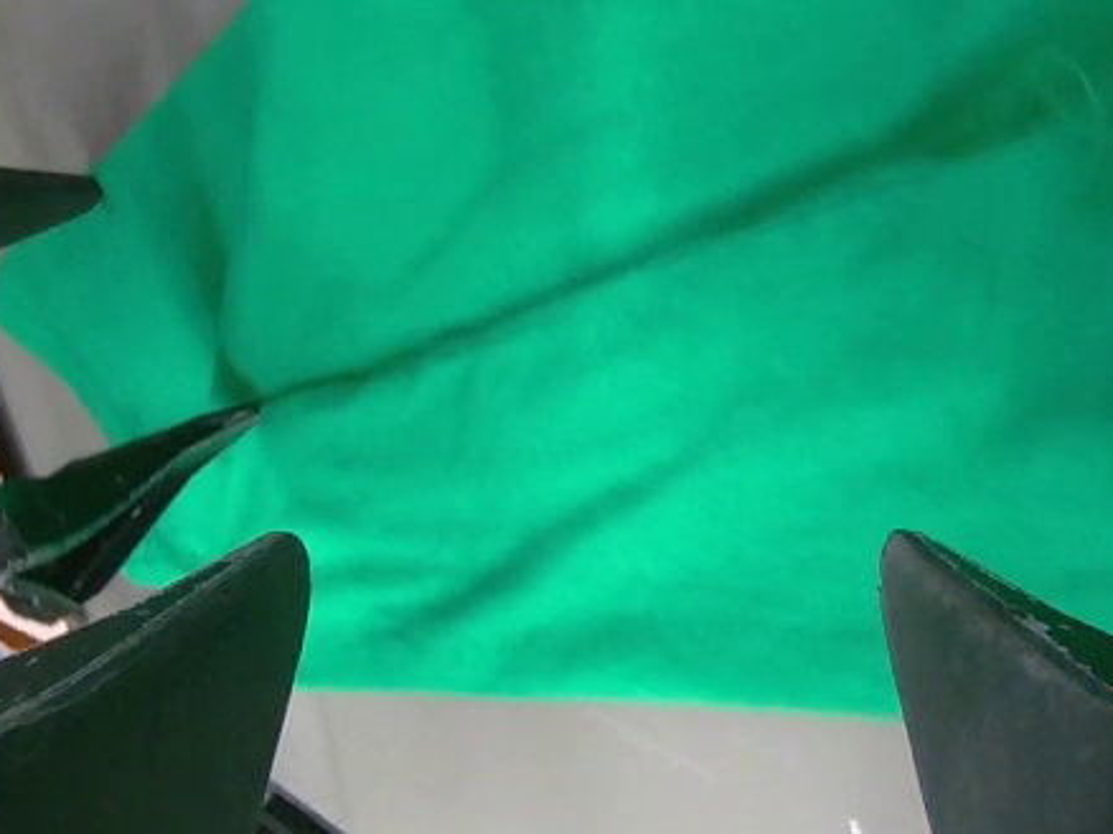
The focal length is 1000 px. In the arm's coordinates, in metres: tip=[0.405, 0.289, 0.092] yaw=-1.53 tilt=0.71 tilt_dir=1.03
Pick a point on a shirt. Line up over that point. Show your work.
Shirt: pixel (822, 306)
Going straight down, the gripper lands at: (791, 387)
Gap right in the image ≈ 0.005 m
Gap up in the image ≈ 0.018 m
Image right, in the arm's axes = (cos(yaw), sin(yaw)) = (cos(-1.53), sin(-1.53)) = (0.041, -0.999)
Image up, in the arm's axes = (-sin(yaw), cos(yaw)) = (0.999, 0.041)
Move = gap right × image right + gap up × image up = 0.005 × (0.041, -0.999) + 0.018 × (0.999, 0.041) = (0.018, -0.004) m
Target = tip + move = (0.405, 0.289) + (0.018, -0.004) = (0.423, 0.285) m
Distance to move = √(0.018² + (-0.004)²) = 0.018 m
Lined up already (within 0.02 m)? 0.018 < 0.02, so yes
